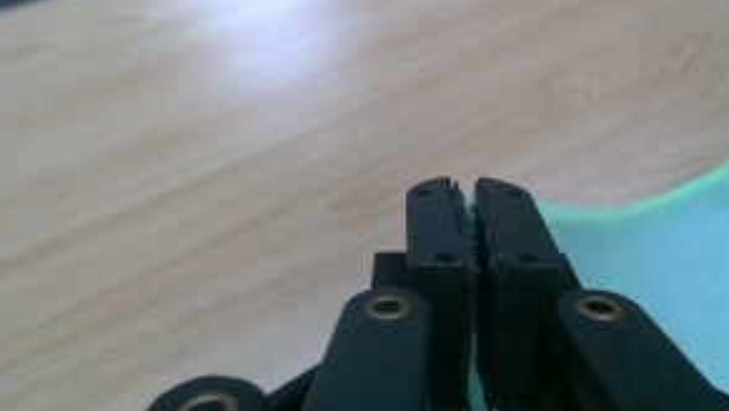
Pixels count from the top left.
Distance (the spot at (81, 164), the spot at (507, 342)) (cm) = 24.6
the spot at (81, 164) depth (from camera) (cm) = 27.1
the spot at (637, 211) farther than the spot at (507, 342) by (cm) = 16.2
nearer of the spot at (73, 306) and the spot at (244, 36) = spot at (73, 306)
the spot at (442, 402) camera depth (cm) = 8.5
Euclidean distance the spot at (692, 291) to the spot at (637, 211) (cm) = 4.4
